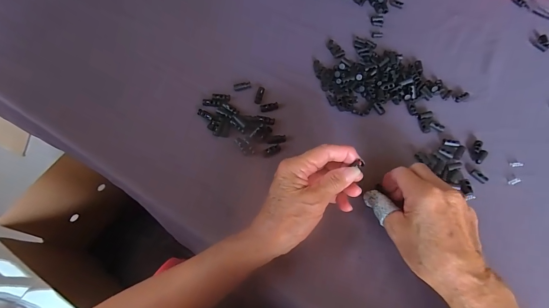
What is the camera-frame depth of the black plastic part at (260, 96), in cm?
39.4
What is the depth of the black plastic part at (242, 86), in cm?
40.1
